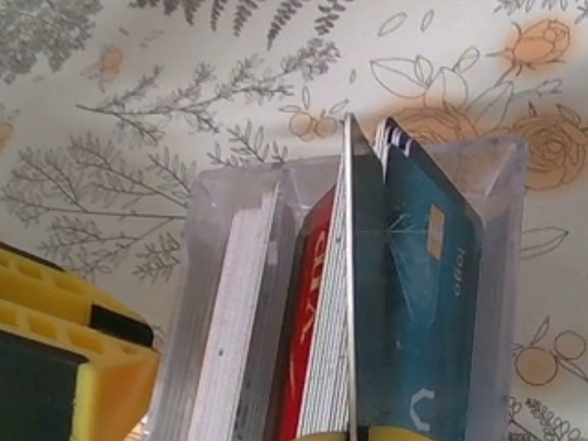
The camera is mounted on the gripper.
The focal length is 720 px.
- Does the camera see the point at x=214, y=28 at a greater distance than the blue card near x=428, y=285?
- Yes.
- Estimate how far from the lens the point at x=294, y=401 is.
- 7 in.
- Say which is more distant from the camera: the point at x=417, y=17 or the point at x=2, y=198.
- The point at x=2, y=198.
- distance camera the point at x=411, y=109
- 10 in.
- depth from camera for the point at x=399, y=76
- 10 in.
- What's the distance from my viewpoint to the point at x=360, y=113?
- 10 in.
